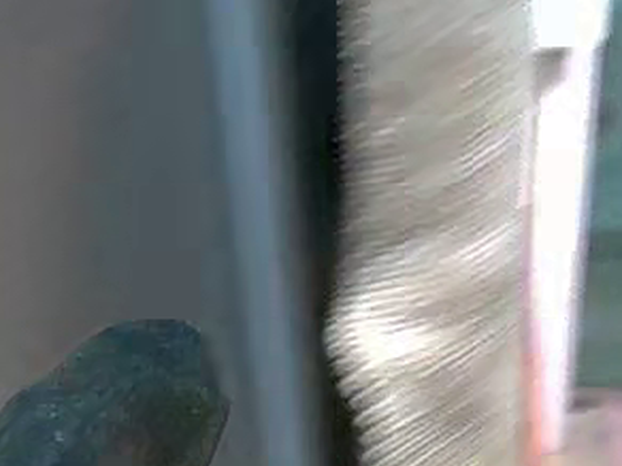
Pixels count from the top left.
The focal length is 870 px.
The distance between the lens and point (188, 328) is 10 centimeters.
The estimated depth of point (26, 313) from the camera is 18 centimeters.
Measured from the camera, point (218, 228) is 16 centimeters away.
